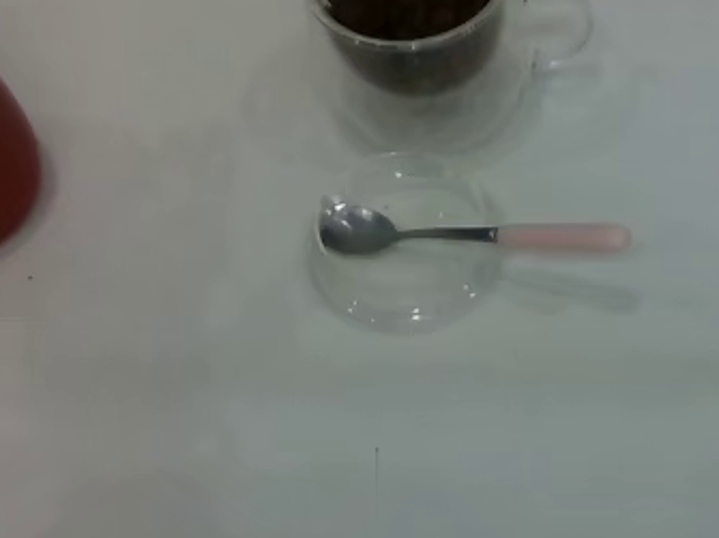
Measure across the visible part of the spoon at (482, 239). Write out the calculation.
Real span ≈ 13.3 cm
Endpoints: (318, 224), (617, 252)
Span in the image = √((617 − 318)² + (252 − 224)²) = 300 px
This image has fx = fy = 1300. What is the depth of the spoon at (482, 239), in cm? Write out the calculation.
Depth = focal length × real span ÷ span in the image = 1300 × 13.3 ÷ 300 = 57.6 cm
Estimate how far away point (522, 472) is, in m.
0.524
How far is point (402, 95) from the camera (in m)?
0.572
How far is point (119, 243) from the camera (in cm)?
59.0
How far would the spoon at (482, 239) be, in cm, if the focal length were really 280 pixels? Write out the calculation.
Depth = focal length × real span ÷ span in the image = 280 × 13.3 ÷ 300 = 12.4 cm
